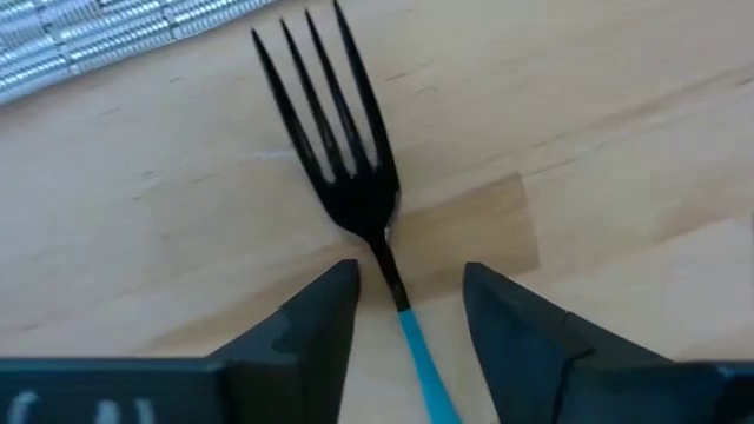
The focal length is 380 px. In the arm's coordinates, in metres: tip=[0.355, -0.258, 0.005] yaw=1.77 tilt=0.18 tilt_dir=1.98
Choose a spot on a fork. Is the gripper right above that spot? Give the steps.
Fork: at (332, 141)
Going straight down, the gripper lands at: (407, 270)
Offset right in the image ≈ -0.022 m
Offset up in the image ≈ 0.039 m
Image right, in the arm's axes = (cos(yaw), sin(yaw)) = (cos(1.77), sin(1.77)) = (-0.198, 0.980)
Image up, in the arm's axes = (-sin(yaw), cos(yaw)) = (-0.980, -0.198)
Move = offset right · image right + offset up · image up = -0.022 · (-0.198, 0.980) + 0.039 · (-0.980, -0.198) = (-0.034, -0.029) m
New position = tip + move = (0.355, -0.258) + (-0.034, -0.029) = (0.321, -0.287) m
Distance to move = √((-0.034)² + (-0.029)²) = 0.045 m
Lined up (within 0.02 m)? 0.045 ≥ 0.02, so no
